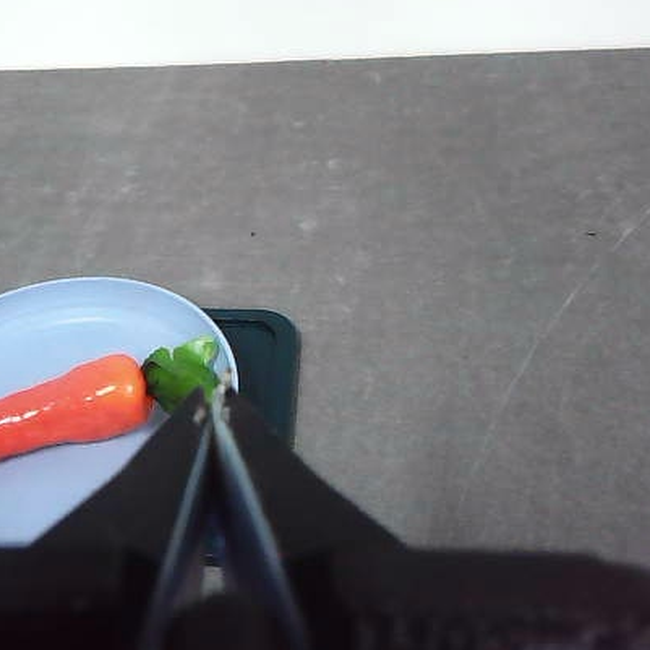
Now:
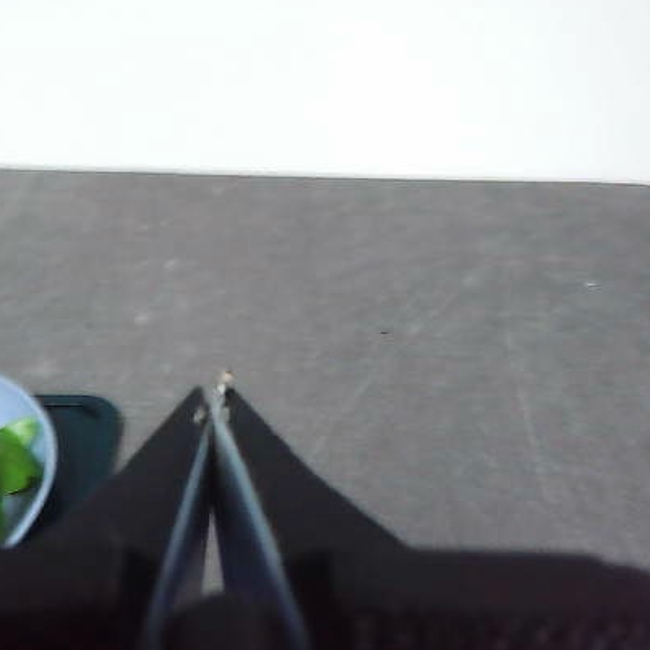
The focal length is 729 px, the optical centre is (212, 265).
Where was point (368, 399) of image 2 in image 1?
[578, 312]
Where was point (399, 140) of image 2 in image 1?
[595, 4]
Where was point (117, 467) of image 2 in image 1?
[301, 385]
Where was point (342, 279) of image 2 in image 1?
[534, 173]
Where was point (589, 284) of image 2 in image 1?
out of view
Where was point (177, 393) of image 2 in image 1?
[355, 306]
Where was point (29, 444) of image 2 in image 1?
[210, 363]
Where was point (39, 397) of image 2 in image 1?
[211, 312]
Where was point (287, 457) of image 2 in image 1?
on the gripper
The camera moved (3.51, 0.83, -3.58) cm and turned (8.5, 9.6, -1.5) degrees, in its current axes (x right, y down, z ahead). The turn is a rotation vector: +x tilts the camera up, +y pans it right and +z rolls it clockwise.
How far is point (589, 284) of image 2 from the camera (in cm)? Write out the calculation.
Match in image 1: out of view, so can't triangulate
Estimated depth ≈ 61.6 cm
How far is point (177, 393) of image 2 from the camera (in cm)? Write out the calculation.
Match in image 1: (355, 306)
Lens distortion: small
Corrected for the turn = (355, 306) rotated by (-8.5, -9.6, 1.5) degrees = (230, 417)
Disparity in x = 230 − 177 = 53 px
Pixels from centre = 230 − 212 = 18 px
Depth = (focal length × move right − pixels from centre × move ahead) ÷ disparity = (729 × 3.51 − 18 × (-3.58)) ÷ 53 = (2558.79 − (-64.44)) ÷ 53 = 2623.23 ÷ 53 = 49.5 cm
